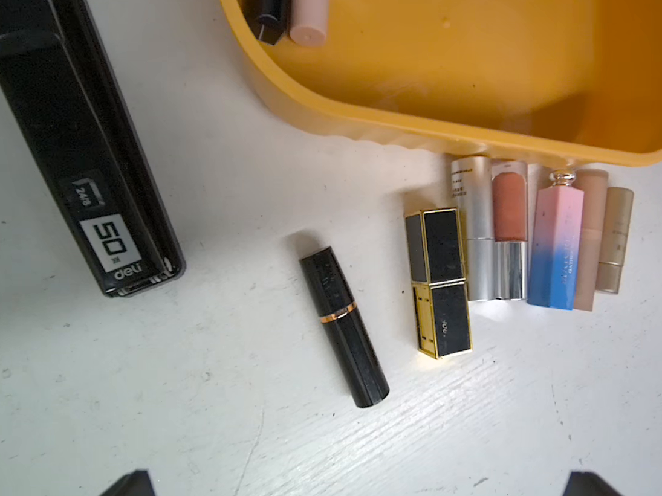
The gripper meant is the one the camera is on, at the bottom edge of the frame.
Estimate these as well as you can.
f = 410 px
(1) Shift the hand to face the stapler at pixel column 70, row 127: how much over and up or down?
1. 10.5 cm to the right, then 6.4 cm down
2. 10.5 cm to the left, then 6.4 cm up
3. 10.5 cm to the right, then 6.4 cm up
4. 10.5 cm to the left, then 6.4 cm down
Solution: 2
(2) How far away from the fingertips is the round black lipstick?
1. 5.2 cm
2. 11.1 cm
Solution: 2
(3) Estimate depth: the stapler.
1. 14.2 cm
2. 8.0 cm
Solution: 1
